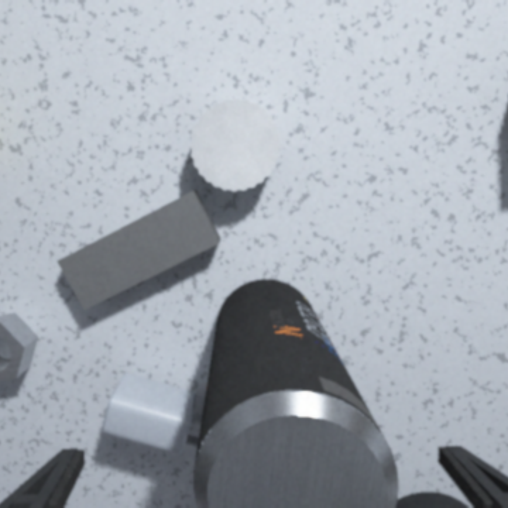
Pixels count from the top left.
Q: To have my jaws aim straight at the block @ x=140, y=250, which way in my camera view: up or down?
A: Up
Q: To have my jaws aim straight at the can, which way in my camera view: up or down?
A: Up
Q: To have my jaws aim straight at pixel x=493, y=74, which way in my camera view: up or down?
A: Up
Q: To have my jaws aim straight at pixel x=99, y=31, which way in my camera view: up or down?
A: Up
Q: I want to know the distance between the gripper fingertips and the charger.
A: ~0.098 m
